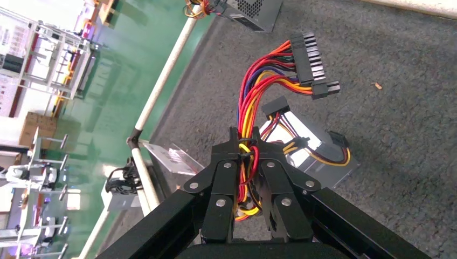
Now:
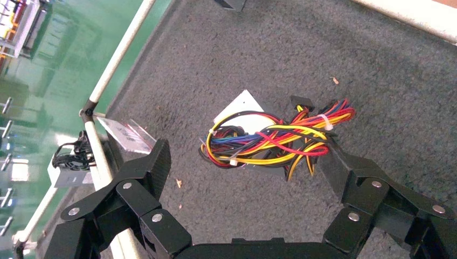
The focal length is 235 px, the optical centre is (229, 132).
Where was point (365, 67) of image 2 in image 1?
[410, 68]
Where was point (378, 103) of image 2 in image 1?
[430, 104]
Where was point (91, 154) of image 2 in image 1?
[138, 178]
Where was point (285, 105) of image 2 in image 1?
[326, 116]
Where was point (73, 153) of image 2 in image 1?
[122, 178]
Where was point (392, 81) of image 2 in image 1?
[444, 79]
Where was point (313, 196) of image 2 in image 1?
[368, 208]
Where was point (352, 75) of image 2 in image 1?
[396, 78]
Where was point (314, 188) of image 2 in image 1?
[368, 200]
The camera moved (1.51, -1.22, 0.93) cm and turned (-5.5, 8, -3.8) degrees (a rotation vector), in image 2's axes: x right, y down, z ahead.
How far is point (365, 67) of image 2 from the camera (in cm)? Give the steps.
In image 1: (410, 68)
Lens distortion: small
Without the rotation = (410, 68) rotated by (5.5, -8, 3.8) degrees = (371, 61)
Parallax in x = 371 - 365 = 6 px, too small to triangulate
Depth by eye ≈ 37.2 cm
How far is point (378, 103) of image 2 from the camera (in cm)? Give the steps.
In image 1: (430, 104)
Lens distortion: small
Without the rotation = (430, 104) rotated by (5.5, -8, 3.8) degrees = (383, 96)
Parallax in y = 96 - 103 = -7 px, too small to triangulate
Depth by eye ≈ 35.3 cm
